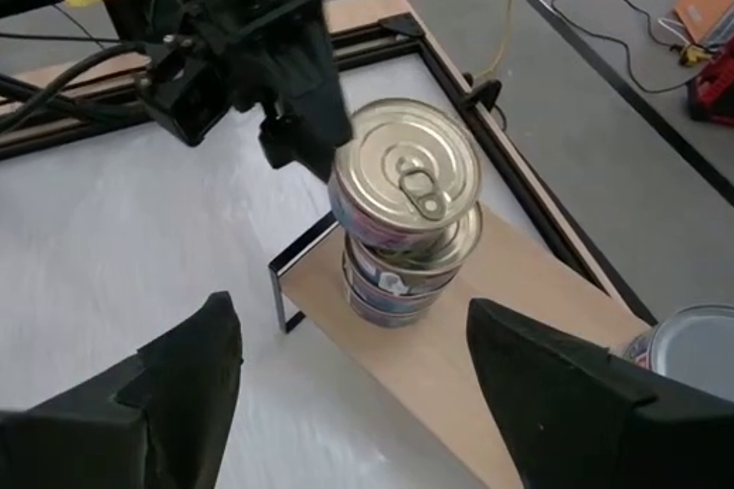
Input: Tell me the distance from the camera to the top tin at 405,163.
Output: 9.7 inches
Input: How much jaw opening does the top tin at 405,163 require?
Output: 2.8 inches
